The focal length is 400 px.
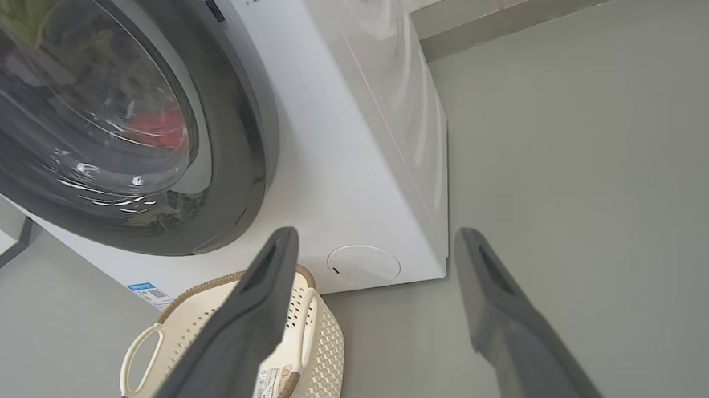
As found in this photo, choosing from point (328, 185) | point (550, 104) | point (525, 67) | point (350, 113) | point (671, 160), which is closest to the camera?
point (350, 113)

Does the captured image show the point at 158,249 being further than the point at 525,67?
No

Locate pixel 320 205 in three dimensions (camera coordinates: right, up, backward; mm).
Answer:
(-41, -8, -476)

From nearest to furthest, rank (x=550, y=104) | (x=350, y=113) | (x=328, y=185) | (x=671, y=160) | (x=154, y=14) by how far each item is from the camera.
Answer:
(x=154, y=14)
(x=350, y=113)
(x=328, y=185)
(x=671, y=160)
(x=550, y=104)

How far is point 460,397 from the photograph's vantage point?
450 mm

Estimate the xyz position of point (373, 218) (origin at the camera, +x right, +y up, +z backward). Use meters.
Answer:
(0.023, -0.024, -0.479)

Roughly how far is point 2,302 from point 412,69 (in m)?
1.469

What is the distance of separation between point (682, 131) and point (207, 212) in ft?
2.168

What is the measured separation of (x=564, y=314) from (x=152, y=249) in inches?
20.81

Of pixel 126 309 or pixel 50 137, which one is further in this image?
pixel 126 309

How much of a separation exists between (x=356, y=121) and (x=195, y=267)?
394mm

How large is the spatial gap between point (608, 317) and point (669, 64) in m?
0.492

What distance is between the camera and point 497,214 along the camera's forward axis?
0.597 metres

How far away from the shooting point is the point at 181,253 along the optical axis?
0.521 m

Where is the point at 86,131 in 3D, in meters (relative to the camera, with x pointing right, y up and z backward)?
(-0.372, 0.094, -0.535)

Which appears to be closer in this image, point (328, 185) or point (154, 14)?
point (154, 14)

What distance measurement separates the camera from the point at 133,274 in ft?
2.157

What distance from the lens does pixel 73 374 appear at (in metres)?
0.809

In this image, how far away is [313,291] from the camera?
1.618ft

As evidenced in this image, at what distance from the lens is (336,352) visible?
0.511m

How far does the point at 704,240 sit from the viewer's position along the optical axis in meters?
0.433

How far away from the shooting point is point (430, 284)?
57.1 centimetres

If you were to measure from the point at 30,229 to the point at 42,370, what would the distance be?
954 mm
